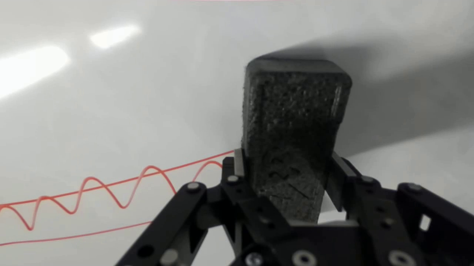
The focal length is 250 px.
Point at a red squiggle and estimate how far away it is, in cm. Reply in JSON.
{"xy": [43, 198], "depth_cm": 19.7}
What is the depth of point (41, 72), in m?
0.15
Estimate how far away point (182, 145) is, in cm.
17.8
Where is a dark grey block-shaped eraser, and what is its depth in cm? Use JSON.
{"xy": [297, 89], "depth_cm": 12.5}
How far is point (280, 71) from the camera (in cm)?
12.2
